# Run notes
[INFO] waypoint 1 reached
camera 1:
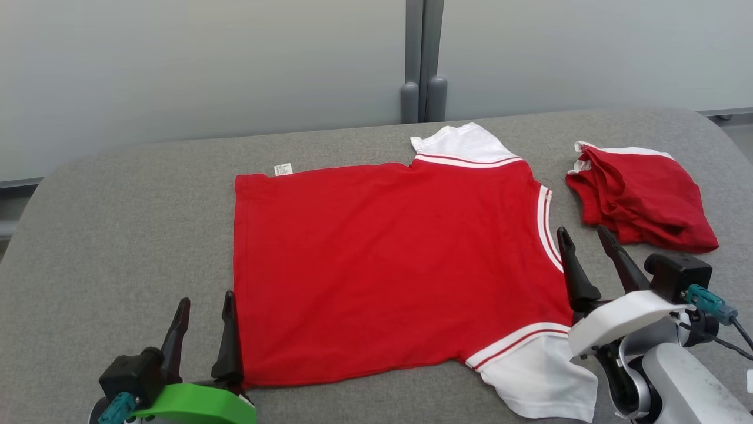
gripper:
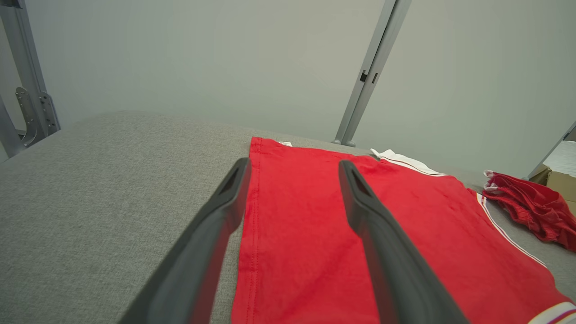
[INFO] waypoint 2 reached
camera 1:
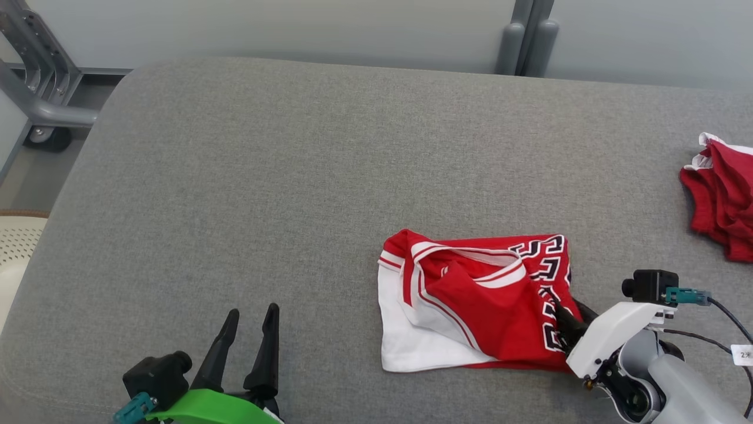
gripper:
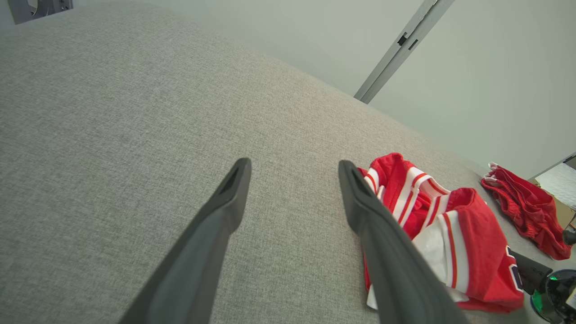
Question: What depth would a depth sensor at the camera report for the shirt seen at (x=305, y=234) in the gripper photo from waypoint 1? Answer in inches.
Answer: About 9.4 inches

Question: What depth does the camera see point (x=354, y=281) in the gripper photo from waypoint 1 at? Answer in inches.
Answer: About 8.2 inches

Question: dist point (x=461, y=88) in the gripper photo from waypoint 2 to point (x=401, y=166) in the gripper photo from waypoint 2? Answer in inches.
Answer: About 26.7 inches

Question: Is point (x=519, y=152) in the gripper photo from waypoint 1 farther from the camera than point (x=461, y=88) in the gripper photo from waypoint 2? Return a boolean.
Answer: True

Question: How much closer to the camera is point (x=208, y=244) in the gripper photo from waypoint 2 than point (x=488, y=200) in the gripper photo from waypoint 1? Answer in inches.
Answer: 12.9 inches

